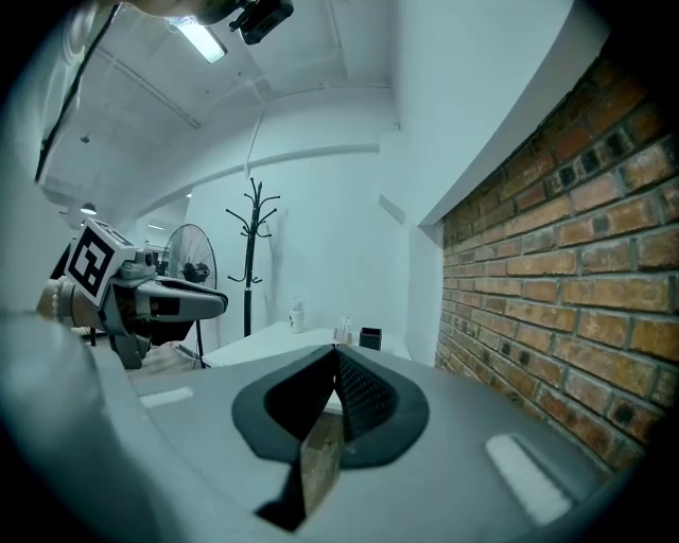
Question: What's the camera's distance to the spot at pixel (258, 314)?
Answer: Around 118.0 cm.

Question: Depth check: is the spot at pixel (439, 172) in front of the spot at pixel (376, 366) from the camera's point of view?
Answer: Nope

Question: The spot at pixel (473, 270) vs the spot at pixel (479, 339): is the first one farther from the camera?
Answer: Yep

Question: How long would a straight line from the spot at pixel (481, 334) to the spot at pixel (473, 270) be?
Answer: roughly 23.7 cm

